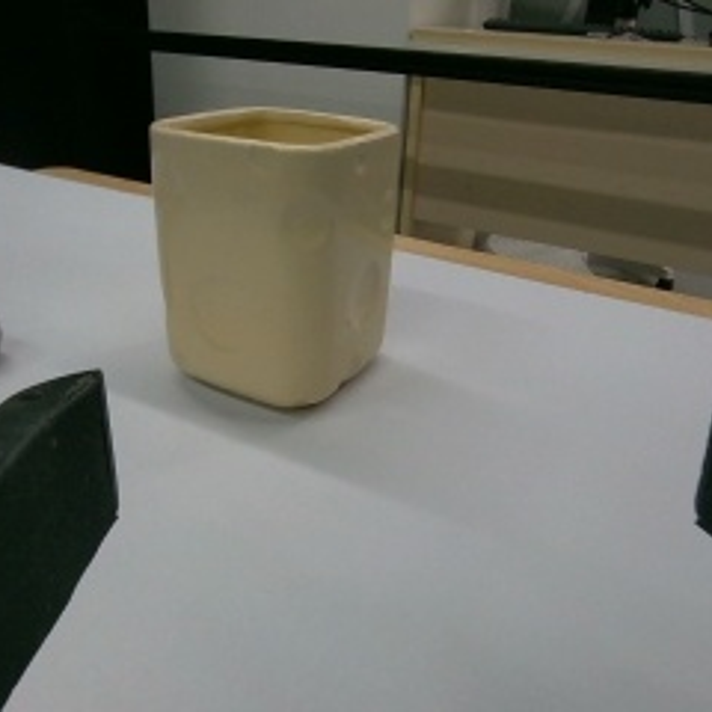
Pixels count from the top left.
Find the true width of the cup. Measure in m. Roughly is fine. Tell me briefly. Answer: The breadth of the cup is about 0.10m.
